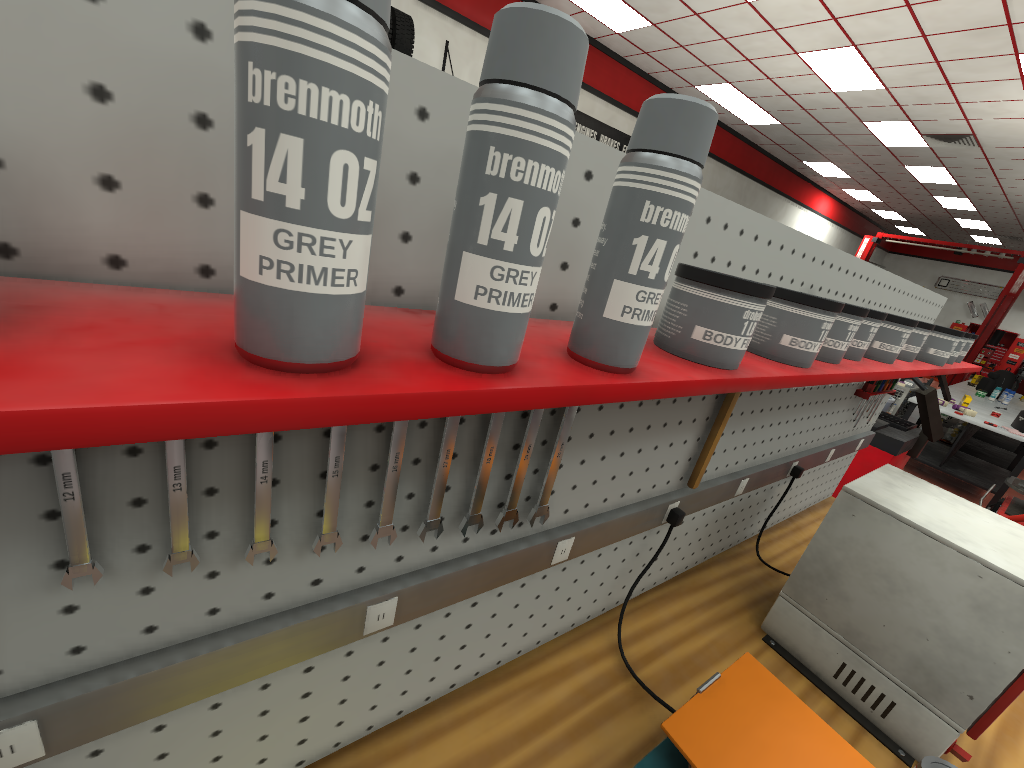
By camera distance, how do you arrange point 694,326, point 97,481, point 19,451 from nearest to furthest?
1. point 19,451
2. point 97,481
3. point 694,326

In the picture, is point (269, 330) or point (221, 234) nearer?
point (269, 330)

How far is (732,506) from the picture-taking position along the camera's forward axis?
1.22 metres

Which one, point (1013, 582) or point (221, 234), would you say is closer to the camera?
point (221, 234)

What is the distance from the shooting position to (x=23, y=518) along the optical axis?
0.32m

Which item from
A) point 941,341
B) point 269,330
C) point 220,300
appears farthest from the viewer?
point 941,341

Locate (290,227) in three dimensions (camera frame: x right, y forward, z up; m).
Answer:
(-0.104, 0.203, 0.074)

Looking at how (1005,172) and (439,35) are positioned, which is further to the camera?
(1005,172)

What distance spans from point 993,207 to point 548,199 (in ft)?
46.74

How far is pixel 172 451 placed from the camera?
13.35 inches

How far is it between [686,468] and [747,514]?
568 millimetres

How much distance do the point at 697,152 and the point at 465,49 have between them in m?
6.33

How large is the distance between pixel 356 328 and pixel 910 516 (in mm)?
1120

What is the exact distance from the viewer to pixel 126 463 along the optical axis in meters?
0.34

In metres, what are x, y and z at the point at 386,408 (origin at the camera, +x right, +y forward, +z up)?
(-0.070, 0.240, -0.014)

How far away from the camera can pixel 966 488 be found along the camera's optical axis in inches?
202.36

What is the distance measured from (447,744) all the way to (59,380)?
0.79 metres

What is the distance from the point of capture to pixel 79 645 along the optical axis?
1.259ft

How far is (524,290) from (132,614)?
1.529ft

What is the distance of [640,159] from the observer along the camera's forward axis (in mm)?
322

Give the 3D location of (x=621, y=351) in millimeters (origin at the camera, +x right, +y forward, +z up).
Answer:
(93, 365, 27)

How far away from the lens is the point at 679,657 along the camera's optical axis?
37.70 inches

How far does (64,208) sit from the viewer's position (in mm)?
269
